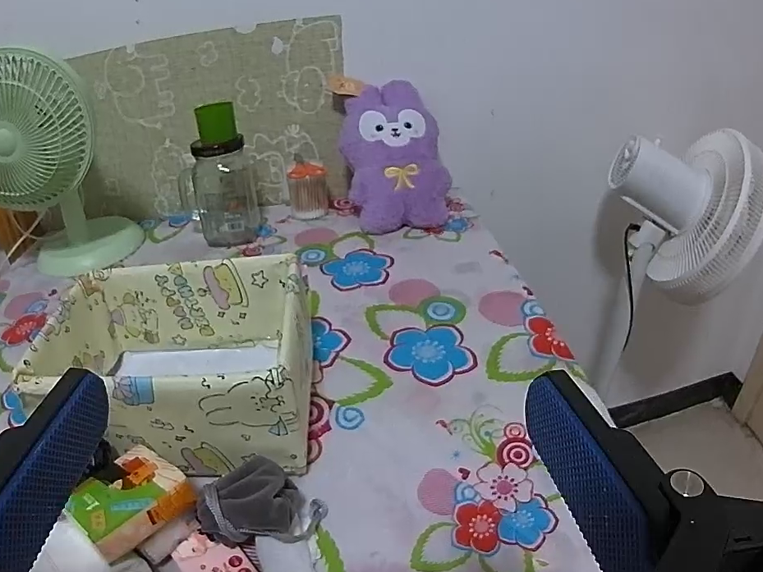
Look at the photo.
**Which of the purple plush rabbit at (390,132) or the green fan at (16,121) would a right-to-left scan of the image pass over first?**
the purple plush rabbit

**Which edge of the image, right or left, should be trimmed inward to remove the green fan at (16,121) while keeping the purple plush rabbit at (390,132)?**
left

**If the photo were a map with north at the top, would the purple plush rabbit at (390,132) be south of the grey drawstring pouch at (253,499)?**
no

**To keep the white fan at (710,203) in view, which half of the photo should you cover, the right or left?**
left

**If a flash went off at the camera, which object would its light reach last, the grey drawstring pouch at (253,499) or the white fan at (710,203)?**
the white fan

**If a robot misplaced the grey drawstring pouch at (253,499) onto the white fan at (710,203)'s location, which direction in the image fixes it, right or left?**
left

